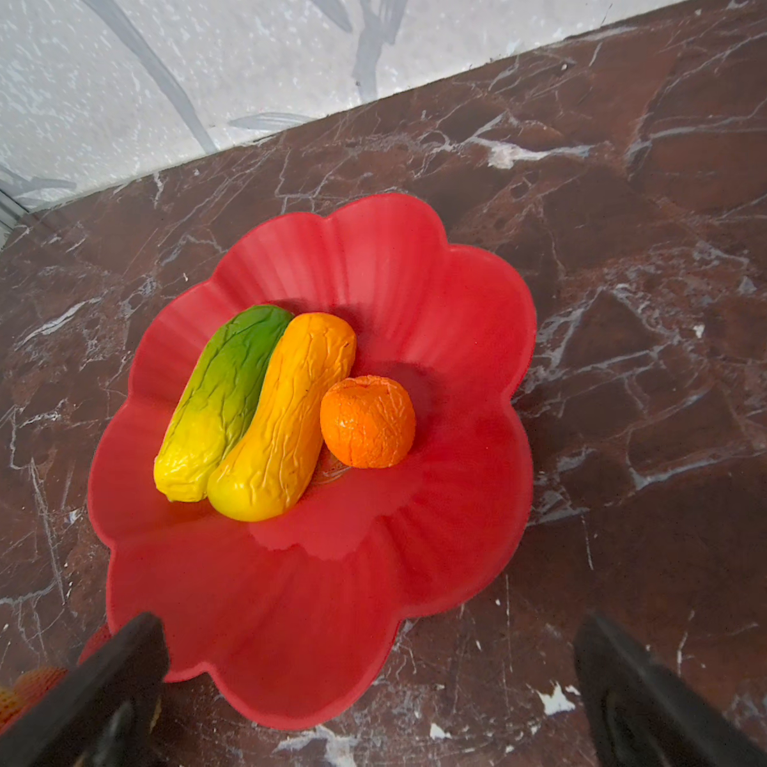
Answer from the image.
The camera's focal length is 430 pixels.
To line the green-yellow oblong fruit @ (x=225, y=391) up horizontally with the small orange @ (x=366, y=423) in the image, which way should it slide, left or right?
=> right
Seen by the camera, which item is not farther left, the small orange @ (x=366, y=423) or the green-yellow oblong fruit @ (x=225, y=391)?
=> the small orange
